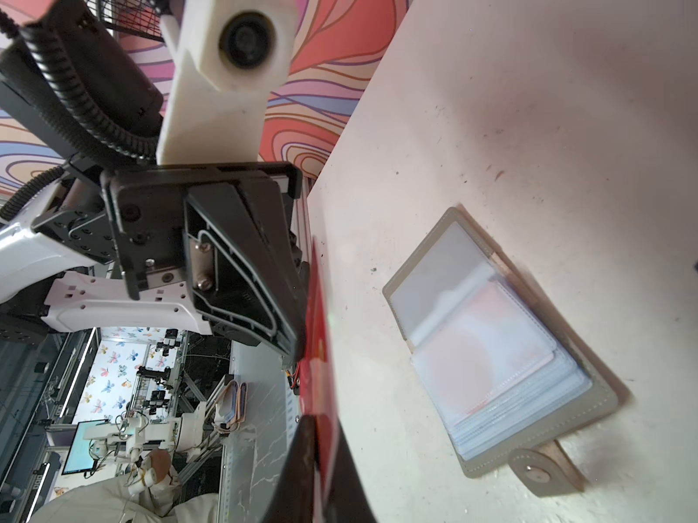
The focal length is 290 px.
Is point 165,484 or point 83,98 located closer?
point 83,98

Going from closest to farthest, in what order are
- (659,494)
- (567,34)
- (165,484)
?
(659,494), (567,34), (165,484)

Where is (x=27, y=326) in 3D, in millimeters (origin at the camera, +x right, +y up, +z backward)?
(-367, -70, -297)

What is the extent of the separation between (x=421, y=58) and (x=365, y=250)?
0.220 m

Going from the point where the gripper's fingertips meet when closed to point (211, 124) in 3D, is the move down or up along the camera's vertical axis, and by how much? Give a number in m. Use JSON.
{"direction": "up", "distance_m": 0.109}

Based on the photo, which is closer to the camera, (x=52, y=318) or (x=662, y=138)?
(x=662, y=138)

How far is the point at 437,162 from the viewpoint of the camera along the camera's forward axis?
293 millimetres

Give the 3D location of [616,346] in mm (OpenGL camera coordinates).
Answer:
(130, -39, -159)

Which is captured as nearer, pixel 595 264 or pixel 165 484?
pixel 595 264

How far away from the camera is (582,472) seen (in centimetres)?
15.9

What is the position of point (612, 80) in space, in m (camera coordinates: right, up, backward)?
(0.150, 0.097, -0.185)

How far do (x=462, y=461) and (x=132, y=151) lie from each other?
10.41 inches

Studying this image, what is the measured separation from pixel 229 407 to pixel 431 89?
0.696 metres

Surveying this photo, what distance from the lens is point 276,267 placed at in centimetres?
11.6

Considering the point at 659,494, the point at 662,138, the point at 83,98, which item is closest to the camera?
the point at 83,98

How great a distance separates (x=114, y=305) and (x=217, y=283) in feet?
1.002

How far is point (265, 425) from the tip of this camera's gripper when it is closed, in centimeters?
51.0

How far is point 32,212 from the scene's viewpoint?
0.673ft

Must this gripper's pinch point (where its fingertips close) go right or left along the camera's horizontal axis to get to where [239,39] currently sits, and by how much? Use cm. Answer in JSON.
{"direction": "left", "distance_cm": 2.7}

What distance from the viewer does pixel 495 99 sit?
25.2cm

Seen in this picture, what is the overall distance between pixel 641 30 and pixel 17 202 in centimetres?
43.9

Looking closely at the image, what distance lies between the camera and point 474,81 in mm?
274

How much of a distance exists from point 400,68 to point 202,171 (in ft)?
1.135

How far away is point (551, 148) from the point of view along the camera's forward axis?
206mm

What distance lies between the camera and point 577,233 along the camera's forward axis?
184 mm

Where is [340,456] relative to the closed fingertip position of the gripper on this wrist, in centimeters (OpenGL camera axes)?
(0.9, 0.6, 2.2)

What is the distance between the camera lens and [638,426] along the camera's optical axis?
14.7 cm
